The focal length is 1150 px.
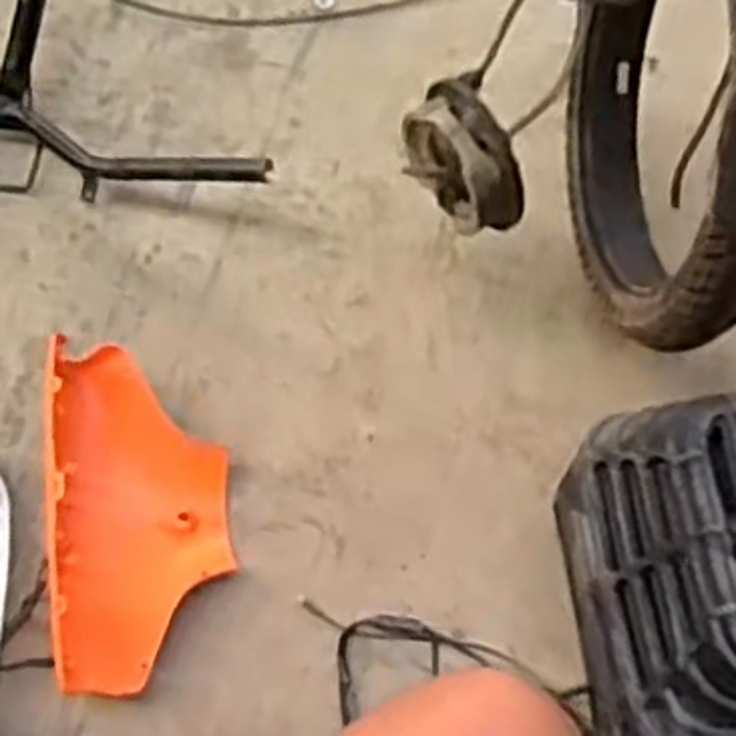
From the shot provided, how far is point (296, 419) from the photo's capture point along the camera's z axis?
3.368 ft

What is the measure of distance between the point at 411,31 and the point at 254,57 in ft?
0.56

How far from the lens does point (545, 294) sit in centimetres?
110.1

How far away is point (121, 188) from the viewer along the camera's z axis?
1.12 metres

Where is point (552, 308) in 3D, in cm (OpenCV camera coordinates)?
(16.5, -5.2, 109.5)

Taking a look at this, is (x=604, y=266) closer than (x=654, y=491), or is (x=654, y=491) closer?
(x=654, y=491)

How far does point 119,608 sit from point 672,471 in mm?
421

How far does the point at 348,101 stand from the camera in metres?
1.22

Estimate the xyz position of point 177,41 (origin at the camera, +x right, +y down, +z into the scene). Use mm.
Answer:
(-205, -347, 1251)

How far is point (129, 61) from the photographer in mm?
1224

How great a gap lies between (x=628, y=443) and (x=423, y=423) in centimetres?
23.8

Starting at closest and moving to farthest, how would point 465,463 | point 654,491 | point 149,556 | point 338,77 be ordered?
1. point 654,491
2. point 149,556
3. point 465,463
4. point 338,77

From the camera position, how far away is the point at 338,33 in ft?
4.16

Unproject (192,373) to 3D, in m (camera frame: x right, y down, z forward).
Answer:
(-0.160, 0.005, 1.039)

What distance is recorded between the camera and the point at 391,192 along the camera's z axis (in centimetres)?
116.5

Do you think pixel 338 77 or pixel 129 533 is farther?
pixel 338 77

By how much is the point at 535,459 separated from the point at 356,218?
0.30m

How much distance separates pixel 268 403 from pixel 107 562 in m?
0.21

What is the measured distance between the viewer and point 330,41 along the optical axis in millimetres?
1260

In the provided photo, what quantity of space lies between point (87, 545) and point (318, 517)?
0.20 metres

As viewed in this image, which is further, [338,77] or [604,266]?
[338,77]

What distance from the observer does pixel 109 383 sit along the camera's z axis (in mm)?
968

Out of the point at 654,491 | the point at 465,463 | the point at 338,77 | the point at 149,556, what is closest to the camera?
the point at 654,491
